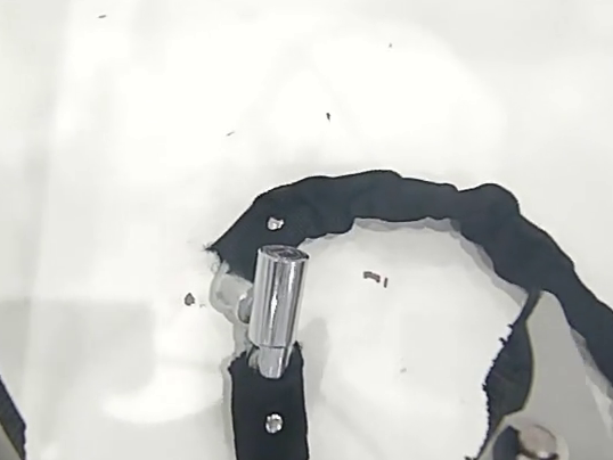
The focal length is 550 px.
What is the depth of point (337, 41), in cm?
26.1
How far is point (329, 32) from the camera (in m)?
0.26
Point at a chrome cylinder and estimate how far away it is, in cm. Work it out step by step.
Location: (278, 263)
Opposite edges: (263, 376), (284, 246)
Size in the image = √((284 − 263)² + (376 − 246)²) = 132 px
Real size ≈ 4.9 cm
Distance from the camera = focal length × real size ÷ size in the image = 550 × 4.9 ÷ 132 = 20.4 cm
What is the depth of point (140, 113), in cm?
24.1
